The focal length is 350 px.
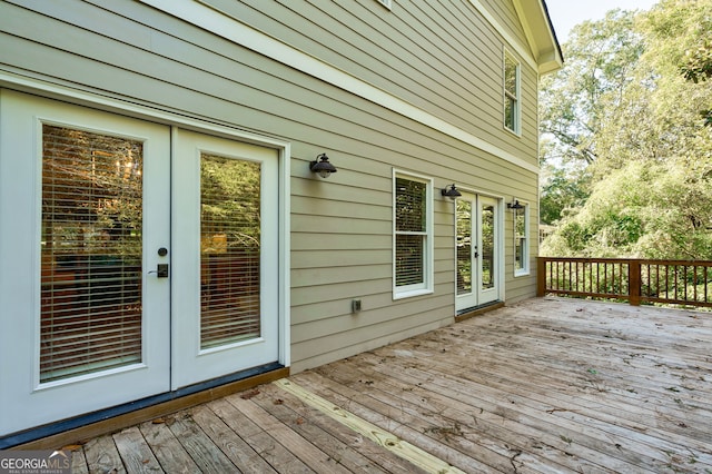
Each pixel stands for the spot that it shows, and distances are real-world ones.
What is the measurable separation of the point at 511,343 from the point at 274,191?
9.96 feet

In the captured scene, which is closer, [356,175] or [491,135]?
[356,175]

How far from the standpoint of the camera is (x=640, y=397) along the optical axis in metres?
2.51

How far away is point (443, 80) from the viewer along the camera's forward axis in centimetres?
473

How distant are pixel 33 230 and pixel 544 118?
1828 cm

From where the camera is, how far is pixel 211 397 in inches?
93.8

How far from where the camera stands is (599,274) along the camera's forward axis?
7418 millimetres

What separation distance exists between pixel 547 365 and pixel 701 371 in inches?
49.9

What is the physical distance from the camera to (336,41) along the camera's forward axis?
3246 mm

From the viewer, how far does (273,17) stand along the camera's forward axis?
2.76 metres

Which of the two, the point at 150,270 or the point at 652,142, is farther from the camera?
the point at 652,142

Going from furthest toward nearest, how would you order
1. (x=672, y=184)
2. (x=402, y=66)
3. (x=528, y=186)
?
(x=672, y=184) → (x=528, y=186) → (x=402, y=66)

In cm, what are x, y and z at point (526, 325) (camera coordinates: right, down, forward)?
(232, 120, 474)

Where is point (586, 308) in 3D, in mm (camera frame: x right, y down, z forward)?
(3924, 1220, 5930)

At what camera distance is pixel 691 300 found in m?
5.98

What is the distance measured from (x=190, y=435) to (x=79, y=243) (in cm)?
127

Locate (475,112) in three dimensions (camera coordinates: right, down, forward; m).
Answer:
(1.86, -1.93, 5.43)

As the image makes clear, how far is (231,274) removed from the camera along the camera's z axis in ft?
8.63

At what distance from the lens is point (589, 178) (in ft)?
47.8

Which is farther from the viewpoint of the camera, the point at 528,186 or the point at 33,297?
the point at 528,186

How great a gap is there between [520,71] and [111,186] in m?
7.13

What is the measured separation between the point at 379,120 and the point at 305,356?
2492mm

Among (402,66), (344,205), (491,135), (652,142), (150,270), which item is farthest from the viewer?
(652,142)
